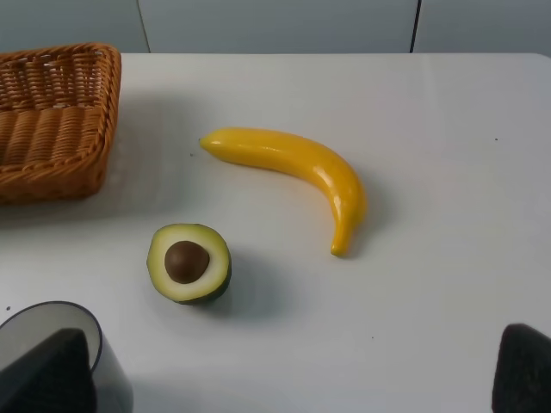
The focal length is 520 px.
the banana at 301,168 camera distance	499 millimetres
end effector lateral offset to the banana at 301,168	right 32 millimetres
